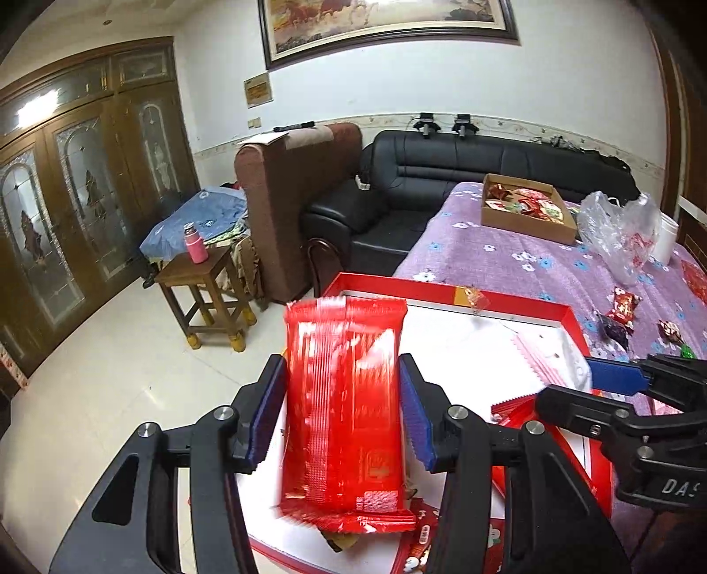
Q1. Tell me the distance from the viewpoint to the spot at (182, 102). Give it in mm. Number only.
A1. 2168

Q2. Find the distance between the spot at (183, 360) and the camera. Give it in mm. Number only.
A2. 1292

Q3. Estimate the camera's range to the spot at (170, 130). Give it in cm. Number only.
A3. 219.4

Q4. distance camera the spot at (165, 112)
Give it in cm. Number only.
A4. 205.4

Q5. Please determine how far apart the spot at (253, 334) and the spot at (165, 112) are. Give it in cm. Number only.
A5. 269.3

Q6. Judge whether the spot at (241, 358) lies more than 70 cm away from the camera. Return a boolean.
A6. true

